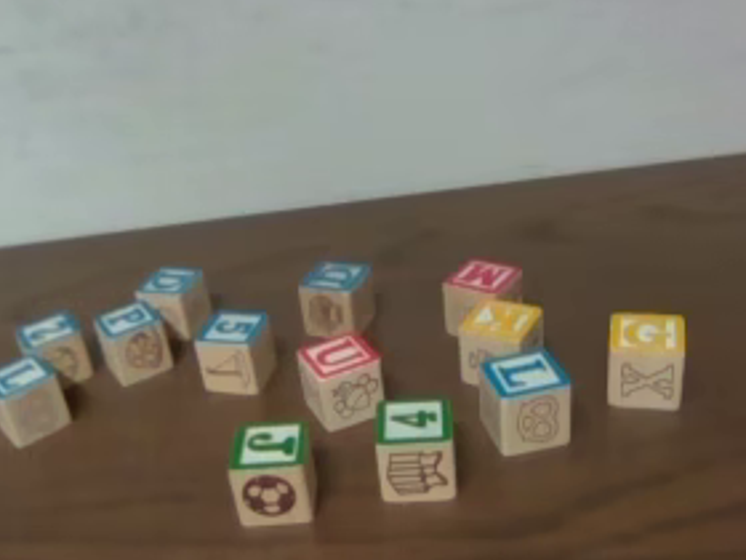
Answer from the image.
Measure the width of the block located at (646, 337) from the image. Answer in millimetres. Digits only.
29

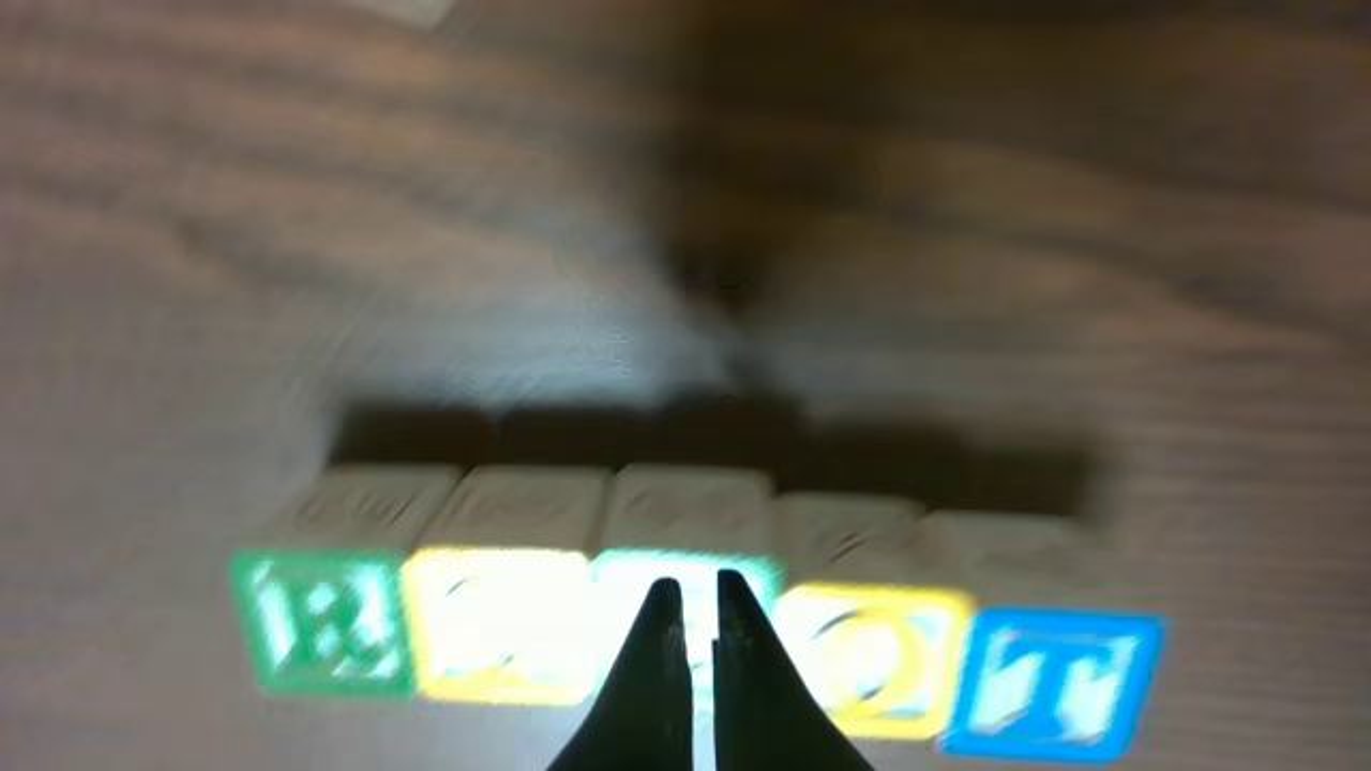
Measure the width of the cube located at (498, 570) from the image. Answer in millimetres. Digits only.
30

